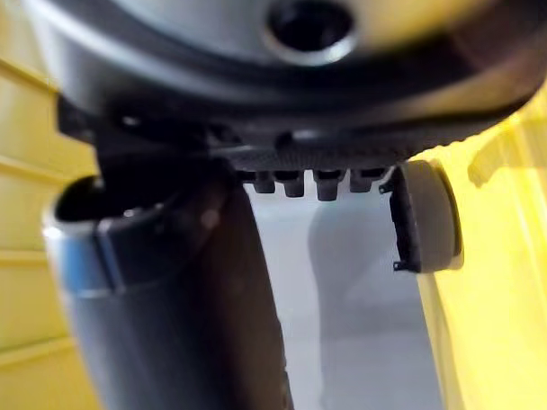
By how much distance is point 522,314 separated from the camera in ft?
0.403

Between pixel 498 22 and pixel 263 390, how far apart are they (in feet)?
0.274

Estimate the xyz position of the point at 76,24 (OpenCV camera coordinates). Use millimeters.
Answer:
(-34, -31, 48)

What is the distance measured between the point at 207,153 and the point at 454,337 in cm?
28.7

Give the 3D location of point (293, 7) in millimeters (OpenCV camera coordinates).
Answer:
(3, -28, 39)

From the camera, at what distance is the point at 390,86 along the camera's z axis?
0.138 feet

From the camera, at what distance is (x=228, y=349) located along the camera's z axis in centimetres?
5.4

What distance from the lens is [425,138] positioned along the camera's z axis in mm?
49

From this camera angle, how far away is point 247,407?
61 millimetres

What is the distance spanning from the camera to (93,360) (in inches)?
1.93

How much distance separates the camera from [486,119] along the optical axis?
0.047 m

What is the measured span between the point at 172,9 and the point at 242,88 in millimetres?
20

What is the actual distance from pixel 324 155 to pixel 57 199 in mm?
50

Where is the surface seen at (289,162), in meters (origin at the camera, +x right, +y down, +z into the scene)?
(0.004, -0.010, 0.061)

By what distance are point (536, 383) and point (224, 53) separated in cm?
18.4

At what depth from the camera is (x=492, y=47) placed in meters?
0.039

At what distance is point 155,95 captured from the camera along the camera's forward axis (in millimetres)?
45

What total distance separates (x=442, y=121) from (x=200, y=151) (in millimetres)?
43
